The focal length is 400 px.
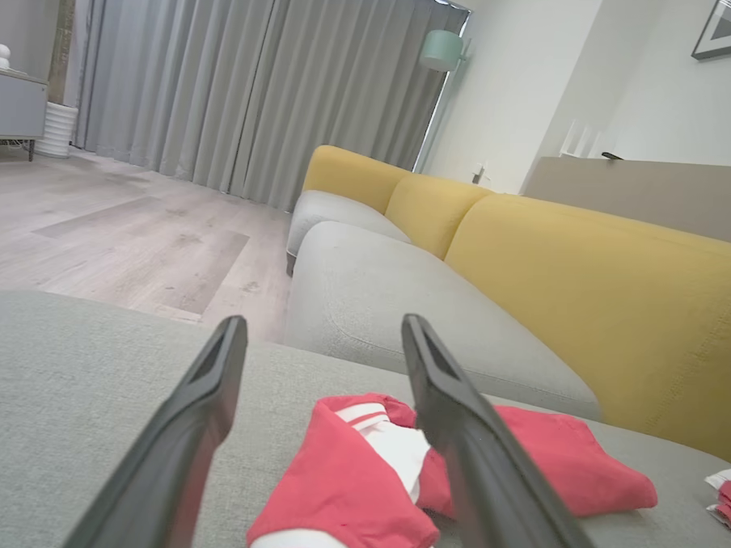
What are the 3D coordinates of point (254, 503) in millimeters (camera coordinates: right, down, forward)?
(-66, 138, 223)

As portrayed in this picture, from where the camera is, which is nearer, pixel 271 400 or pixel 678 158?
pixel 271 400

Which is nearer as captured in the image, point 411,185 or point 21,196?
point 21,196

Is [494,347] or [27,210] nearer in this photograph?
[494,347]

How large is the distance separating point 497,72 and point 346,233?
1.875 meters

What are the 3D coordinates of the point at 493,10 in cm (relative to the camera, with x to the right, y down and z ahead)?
(90.4, -186.9, 297.2)

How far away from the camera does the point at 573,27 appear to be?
76.09 inches

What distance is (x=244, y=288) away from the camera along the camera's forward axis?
154.6cm

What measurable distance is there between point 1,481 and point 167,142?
144.28 inches

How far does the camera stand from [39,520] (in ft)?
0.551

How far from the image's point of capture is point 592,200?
1.518m

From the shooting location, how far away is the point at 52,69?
8.011 feet

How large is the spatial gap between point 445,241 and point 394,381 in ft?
4.622

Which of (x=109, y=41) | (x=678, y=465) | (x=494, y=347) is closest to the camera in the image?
(x=678, y=465)

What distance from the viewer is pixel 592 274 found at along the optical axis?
0.962 m

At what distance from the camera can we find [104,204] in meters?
1.930

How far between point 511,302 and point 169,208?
2029 mm

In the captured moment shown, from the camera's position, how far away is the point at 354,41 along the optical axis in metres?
3.365

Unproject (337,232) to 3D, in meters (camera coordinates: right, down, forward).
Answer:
(-0.097, -0.143, 1.381)

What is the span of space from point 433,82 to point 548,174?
7.018 feet

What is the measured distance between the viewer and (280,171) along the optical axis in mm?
3522

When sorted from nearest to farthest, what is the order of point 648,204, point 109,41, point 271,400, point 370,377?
point 271,400
point 370,377
point 648,204
point 109,41

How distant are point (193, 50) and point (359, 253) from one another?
302.7 cm
